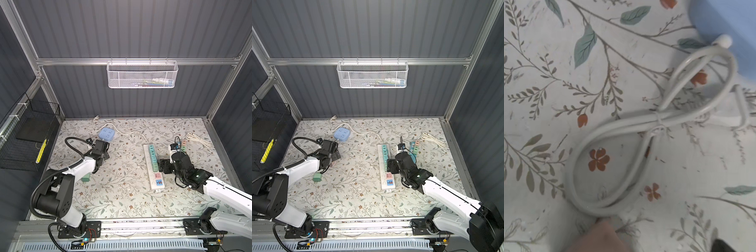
The spot at pixel (530, 194) vs the spot at pixel (706, 34), which is nearer the lens?
The spot at pixel (530, 194)
So how far away from us is the spot at pixel (585, 25) in this picture, in m? No need to be exact.
Roughly 0.19 metres
How far away does the spot at pixel (703, 203) sit from the point where this was shot, in m? No need to be exact.
Roughly 0.17 metres
what is distance of the spot at pixel (670, 179) to the camera
(in m) No need to be exact.
Roughly 0.17 metres
Tell me the distance between the camera and the spot at pixel (537, 71). (in m) No need to be exact.
Roughly 0.17 metres
At what distance from the camera does the spot at pixel (562, 168) appear, in m? No need to be exact.
Roughly 0.16 metres
